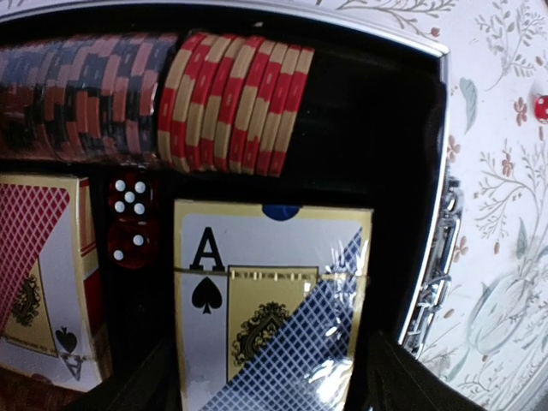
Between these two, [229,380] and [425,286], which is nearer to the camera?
[229,380]

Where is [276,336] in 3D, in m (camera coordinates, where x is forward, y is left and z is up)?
(0.091, -0.002, -0.045)

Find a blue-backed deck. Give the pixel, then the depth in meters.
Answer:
(274, 291), 0.090 meters

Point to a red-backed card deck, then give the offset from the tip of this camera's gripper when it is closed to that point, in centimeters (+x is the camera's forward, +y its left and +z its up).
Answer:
(38, 274), offset (-1.5, 8.3, 2.6)

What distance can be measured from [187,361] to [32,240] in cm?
6.9

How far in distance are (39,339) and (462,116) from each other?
214 mm

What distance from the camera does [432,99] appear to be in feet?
0.258

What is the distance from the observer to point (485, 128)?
123 millimetres

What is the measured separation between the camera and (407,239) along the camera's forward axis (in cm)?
9.0

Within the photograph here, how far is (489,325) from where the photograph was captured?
0.487 feet

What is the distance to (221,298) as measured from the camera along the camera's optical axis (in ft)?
0.289

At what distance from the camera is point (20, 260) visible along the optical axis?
77mm

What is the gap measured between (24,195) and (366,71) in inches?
4.79

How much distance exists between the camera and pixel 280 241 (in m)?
0.089

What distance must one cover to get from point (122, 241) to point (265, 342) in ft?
0.192

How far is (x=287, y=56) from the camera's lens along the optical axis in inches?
2.58

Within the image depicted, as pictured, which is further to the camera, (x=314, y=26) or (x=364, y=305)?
(x=364, y=305)

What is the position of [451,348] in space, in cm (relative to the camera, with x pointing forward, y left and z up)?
(15.2, -12.0, -9.7)
